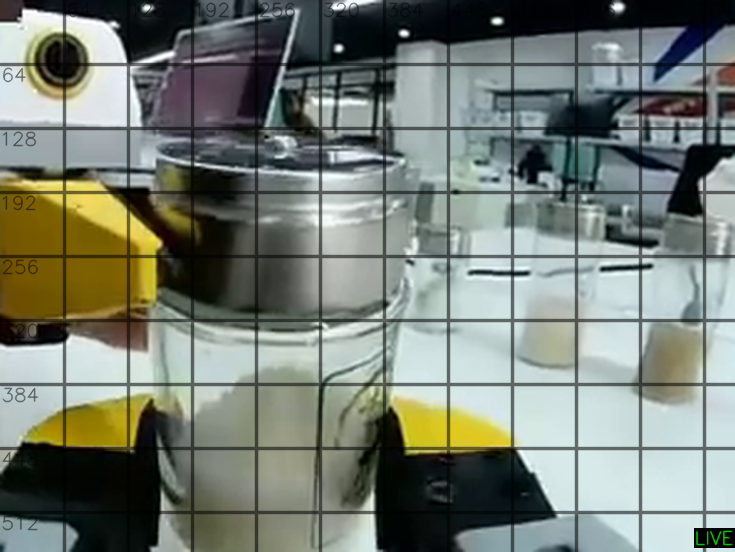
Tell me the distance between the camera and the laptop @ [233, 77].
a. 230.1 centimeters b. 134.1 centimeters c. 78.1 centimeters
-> c
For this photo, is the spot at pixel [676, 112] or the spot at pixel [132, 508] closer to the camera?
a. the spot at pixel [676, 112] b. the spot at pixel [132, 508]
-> b
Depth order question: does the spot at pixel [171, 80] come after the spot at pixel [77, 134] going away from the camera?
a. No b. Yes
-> b
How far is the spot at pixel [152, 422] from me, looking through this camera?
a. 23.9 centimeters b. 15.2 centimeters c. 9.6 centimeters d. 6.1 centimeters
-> c
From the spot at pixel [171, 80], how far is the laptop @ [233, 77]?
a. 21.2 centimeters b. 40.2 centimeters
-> a
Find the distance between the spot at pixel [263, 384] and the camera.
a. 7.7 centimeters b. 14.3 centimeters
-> a
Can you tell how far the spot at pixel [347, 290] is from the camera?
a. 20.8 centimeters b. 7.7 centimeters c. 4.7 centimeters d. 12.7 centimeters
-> b
